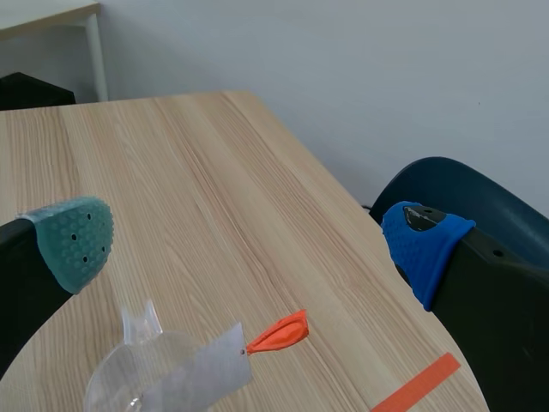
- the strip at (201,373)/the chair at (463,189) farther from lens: chair
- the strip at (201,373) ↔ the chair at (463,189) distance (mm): 537
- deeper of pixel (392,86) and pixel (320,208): pixel (392,86)
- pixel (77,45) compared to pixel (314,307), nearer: pixel (314,307)
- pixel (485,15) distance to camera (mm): 639
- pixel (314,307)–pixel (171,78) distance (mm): 840
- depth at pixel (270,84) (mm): 896
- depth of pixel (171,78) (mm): 990
